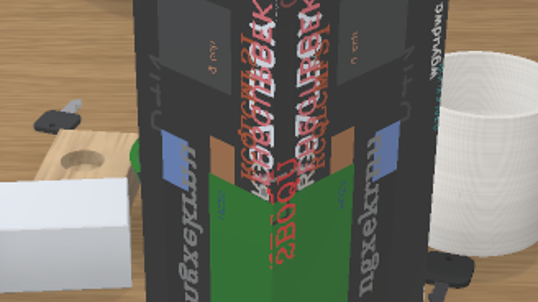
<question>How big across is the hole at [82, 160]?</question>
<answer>2.4 cm</answer>
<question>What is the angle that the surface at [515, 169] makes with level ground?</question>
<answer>90 deg</answer>
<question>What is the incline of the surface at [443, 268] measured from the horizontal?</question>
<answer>1 deg</answer>
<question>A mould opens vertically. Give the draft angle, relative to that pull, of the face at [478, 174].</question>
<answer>0 deg</answer>
